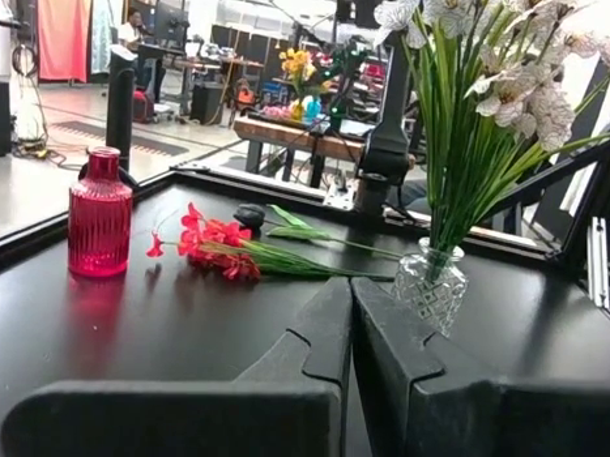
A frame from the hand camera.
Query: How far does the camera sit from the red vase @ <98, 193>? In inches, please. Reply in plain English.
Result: It's 16.1in away.
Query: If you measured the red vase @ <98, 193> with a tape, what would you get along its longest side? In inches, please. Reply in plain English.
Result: I'd say 5.2in.
